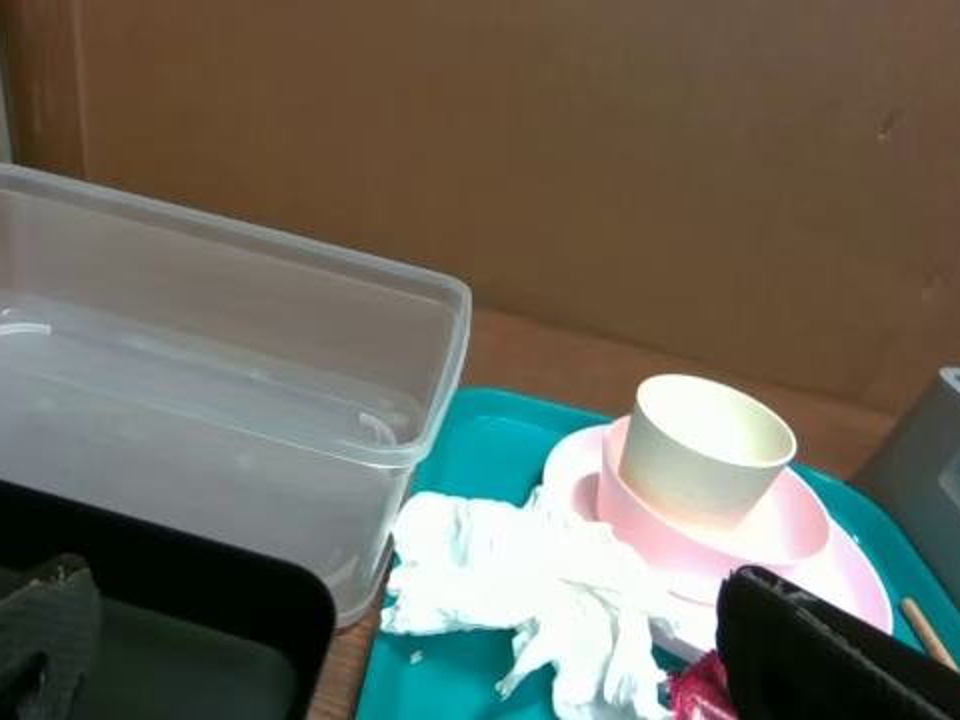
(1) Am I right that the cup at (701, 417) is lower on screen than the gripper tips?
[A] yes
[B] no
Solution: [B] no
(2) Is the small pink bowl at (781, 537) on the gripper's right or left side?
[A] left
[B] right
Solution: [B] right
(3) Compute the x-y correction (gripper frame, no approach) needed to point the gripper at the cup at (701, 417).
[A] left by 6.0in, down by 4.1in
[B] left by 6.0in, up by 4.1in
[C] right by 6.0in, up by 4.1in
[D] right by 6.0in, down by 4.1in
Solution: [D] right by 6.0in, down by 4.1in
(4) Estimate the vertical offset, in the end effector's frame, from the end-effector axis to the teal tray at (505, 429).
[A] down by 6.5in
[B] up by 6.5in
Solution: [A] down by 6.5in
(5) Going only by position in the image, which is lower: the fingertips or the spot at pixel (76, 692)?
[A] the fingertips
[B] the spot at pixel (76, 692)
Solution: [B] the spot at pixel (76, 692)
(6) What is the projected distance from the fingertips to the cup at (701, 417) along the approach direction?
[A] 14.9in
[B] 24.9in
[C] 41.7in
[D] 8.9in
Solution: [D] 8.9in
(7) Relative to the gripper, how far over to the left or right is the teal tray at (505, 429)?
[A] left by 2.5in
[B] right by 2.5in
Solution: [B] right by 2.5in
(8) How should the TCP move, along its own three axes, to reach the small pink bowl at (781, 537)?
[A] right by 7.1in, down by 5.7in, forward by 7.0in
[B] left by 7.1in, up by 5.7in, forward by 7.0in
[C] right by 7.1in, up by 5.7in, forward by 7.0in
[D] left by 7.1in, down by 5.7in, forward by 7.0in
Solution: [A] right by 7.1in, down by 5.7in, forward by 7.0in
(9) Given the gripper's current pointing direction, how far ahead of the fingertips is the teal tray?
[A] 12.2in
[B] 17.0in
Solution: [A] 12.2in
